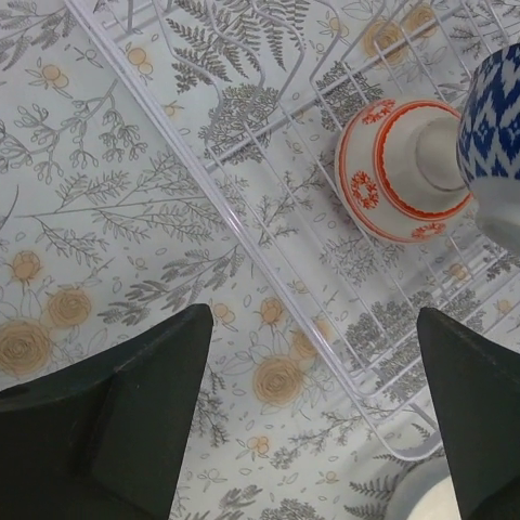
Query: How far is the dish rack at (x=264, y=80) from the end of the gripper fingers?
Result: 24.1 centimetres
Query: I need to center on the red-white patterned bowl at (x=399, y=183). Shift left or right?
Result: right
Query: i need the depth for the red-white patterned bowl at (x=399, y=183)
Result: 27.9 centimetres
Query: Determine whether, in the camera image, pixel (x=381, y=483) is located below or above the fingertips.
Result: below
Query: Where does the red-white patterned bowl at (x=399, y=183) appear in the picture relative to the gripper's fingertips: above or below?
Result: above
